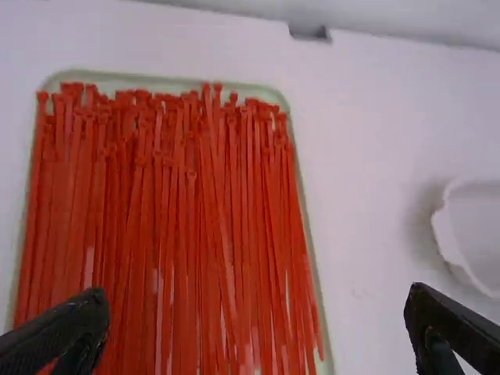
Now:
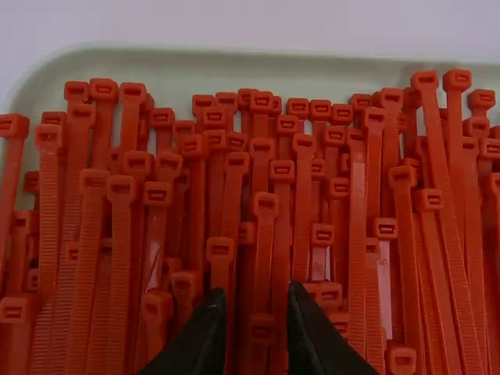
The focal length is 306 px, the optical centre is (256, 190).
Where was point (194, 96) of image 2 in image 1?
[115, 90]
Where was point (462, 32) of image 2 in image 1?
[230, 71]
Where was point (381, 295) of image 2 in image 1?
[186, 157]
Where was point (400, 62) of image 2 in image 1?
[199, 81]
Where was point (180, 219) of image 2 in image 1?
[111, 130]
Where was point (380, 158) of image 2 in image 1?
[188, 114]
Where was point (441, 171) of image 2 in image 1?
[210, 118]
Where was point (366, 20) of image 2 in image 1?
[190, 65]
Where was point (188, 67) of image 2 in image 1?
[113, 79]
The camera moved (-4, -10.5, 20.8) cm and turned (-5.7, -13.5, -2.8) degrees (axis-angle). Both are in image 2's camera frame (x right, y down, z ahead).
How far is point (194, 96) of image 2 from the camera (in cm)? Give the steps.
In image 1: (115, 90)
Lens distortion: small
Without the rotation = (115, 90) rotated by (5.7, 13.5, 2.8) degrees = (197, 59)
Disparity in y = 59 − 96 = -37 px
Pixels from centre = 59 − 190 = -131 px
Depth = (focal length × move down − pixels from centre × move ahead) / disparity = (306 × (-10.5) − (-131) × 20.8) / (-37) = (-3213 − (-2724.8)) / (-37) = -488.2 / (-37) = 13.2 cm
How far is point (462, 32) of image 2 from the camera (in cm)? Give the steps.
In image 1: (230, 71)
Lens distortion: small
Without the rotation = (230, 71) rotated by (5.7, 13.5, 2.8) degrees = (310, 33)
Disparity in x = 310 − 462 = -152 px
Pixels from centre = 310 − 256 = 54 px
Depth = (focal length × move right − pixels from centre × move ahead) / disparity = (306 × (-4) − 54 × 20.8) / (-152) = (-1224 − 1123.2) / (-152) = -2347.2 / (-152) = 15.4 cm
